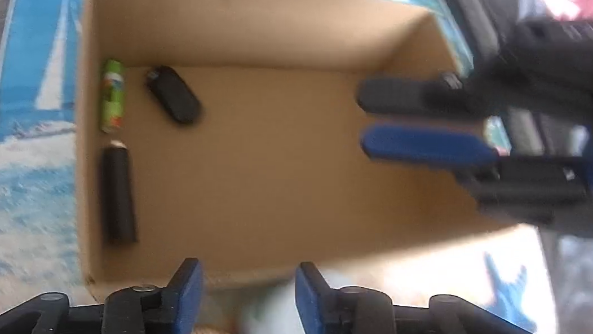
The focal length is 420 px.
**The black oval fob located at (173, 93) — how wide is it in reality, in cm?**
around 3.1 cm

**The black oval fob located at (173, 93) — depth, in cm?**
around 34.6 cm

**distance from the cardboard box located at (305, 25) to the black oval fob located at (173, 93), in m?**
around 0.128 m

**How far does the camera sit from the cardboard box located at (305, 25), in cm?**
around 35.2 cm

